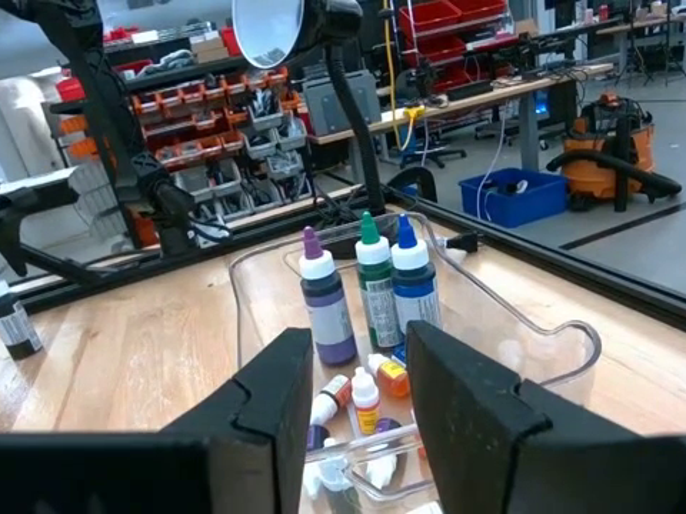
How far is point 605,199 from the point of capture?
2729mm

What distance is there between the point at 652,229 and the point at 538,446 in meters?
2.752

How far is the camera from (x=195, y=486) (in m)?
0.035

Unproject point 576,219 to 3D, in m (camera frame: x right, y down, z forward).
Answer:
(1.286, -0.210, 2.639)

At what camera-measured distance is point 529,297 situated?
433 millimetres

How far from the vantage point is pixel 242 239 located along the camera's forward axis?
0.760 m

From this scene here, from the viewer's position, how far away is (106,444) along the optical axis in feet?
0.111

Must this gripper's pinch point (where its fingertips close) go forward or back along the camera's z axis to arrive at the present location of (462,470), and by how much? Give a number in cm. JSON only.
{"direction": "back", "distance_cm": 3.2}

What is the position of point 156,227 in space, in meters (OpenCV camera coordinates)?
(-0.290, -0.045, 0.700)

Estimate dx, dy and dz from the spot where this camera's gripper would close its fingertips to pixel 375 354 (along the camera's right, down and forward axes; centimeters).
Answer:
(2.1, 5.9, 26.2)

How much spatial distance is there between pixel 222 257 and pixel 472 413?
27.61 inches

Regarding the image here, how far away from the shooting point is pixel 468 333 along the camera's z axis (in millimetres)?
403

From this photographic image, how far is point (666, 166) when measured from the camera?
307.1 centimetres

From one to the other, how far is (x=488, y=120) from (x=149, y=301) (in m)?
3.727

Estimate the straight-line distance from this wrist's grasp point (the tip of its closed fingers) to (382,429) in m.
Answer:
0.224

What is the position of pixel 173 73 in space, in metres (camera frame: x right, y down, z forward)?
(-0.785, -0.848, 2.088)

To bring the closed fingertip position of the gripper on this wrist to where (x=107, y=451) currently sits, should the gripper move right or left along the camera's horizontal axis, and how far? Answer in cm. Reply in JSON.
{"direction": "left", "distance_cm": 2.2}

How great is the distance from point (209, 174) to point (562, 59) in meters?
2.657

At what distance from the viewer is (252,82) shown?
2.206 metres

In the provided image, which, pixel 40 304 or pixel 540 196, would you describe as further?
pixel 540 196

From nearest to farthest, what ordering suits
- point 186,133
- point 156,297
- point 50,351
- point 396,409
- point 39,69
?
1. point 396,409
2. point 50,351
3. point 156,297
4. point 186,133
5. point 39,69

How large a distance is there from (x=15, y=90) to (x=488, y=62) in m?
3.823

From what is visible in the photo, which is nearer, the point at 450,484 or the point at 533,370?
the point at 450,484

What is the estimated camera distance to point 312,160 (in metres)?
2.482

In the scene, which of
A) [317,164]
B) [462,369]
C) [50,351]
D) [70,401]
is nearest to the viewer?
[462,369]

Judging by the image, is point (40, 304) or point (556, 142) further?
point (556, 142)

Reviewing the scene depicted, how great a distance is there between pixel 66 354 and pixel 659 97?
5800mm
